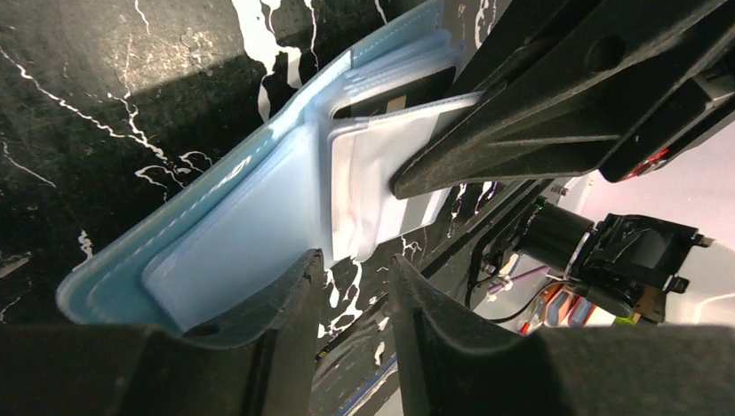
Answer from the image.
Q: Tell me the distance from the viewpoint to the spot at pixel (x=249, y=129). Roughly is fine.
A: About 13 cm.
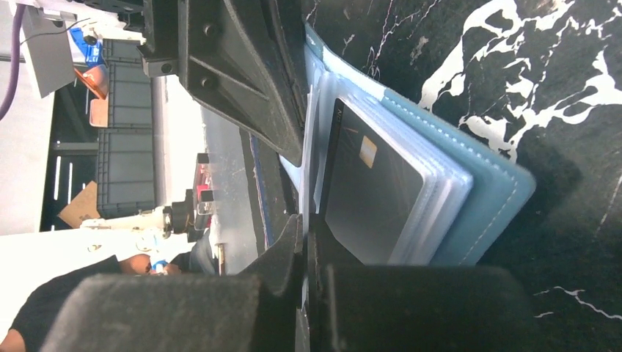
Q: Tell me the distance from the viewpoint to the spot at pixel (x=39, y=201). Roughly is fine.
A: About 215 cm.
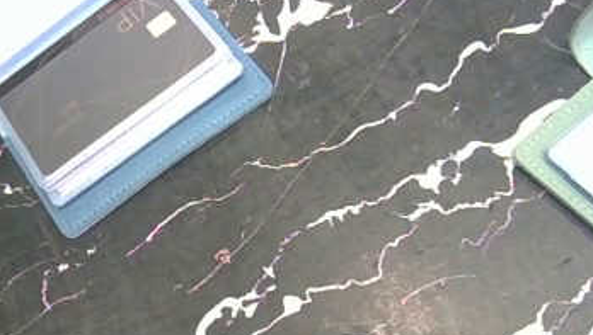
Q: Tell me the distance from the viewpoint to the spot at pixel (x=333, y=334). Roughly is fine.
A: About 27 cm.
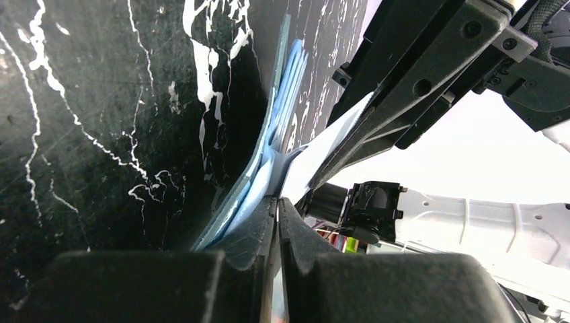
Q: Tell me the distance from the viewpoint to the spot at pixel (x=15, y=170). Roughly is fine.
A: About 7 cm.
